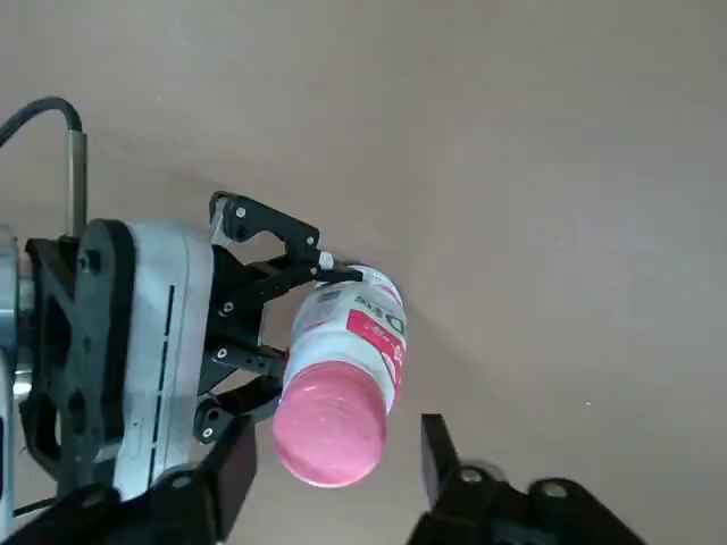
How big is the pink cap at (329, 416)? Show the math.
True size ≈ 4.0 cm
Edges: (329, 361), (329, 486)
Size in pixels = 486 - 361 = 125 px
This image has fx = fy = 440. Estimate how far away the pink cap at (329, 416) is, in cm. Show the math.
Distance from the camera = focal length × true size / size in pixels = 440 × 4.0 / 125 = 14.1 cm
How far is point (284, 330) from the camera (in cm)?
34.1
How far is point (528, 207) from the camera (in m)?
0.323
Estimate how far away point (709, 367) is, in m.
0.335
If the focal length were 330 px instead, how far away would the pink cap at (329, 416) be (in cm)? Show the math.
Distance from the camera = focal length × true size / size in pixels = 330 × 4.0 / 125 = 10.6 cm
